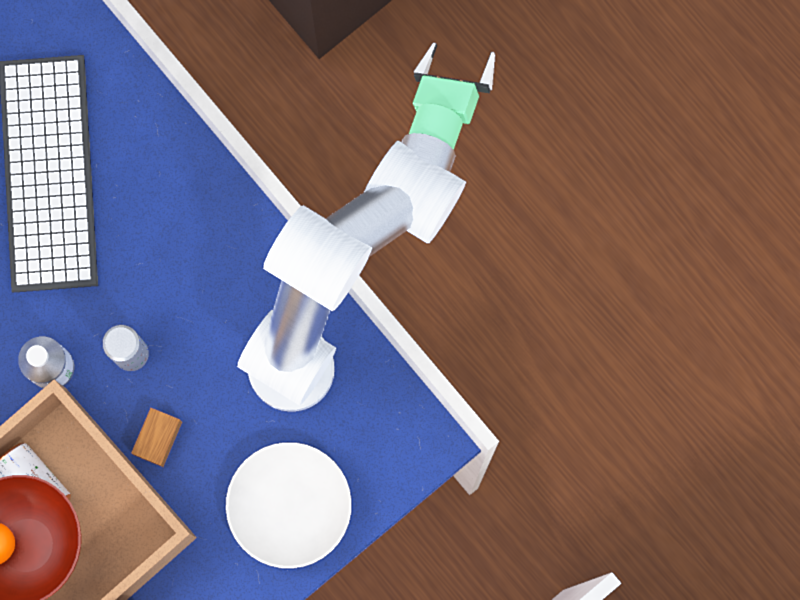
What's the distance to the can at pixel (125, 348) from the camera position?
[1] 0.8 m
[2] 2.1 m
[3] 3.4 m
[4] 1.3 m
3
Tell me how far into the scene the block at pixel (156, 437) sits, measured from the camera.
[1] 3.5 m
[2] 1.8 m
1
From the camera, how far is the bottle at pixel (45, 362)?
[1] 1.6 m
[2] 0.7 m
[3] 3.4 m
3
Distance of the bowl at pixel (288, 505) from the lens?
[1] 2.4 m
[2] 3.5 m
2
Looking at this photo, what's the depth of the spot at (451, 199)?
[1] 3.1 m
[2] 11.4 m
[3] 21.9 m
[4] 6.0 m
1
